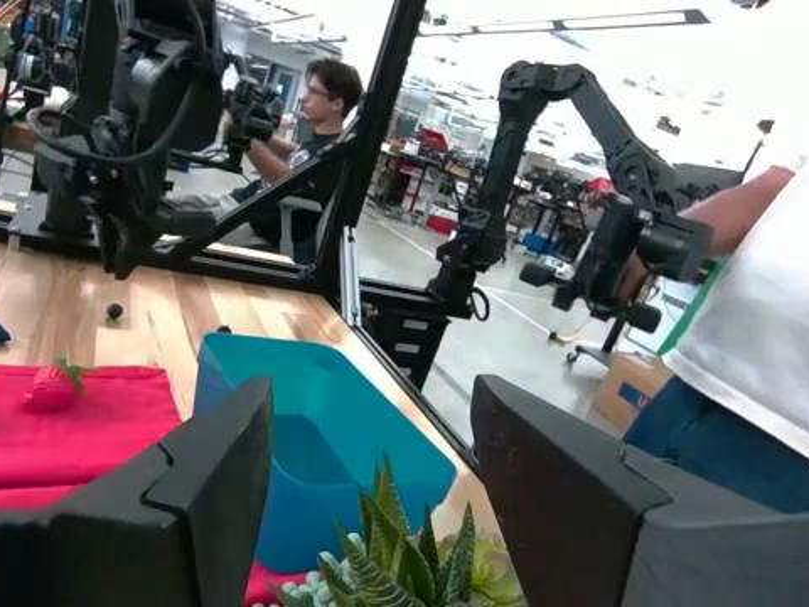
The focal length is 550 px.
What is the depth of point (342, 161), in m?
0.776
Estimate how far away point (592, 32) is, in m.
3.808
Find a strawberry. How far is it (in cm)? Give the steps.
Location: (54, 393)
Endpoints: (43, 411), (69, 364)
Apparent size = sqrt((69 - 43)**2 + (411 - 364)**2) = 54 px
Physical size ~ 3.7 cm
Depth = focal length * physical size / apparent size = 550 * 3.7 / 54 = 37.7 cm
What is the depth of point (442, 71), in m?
4.322
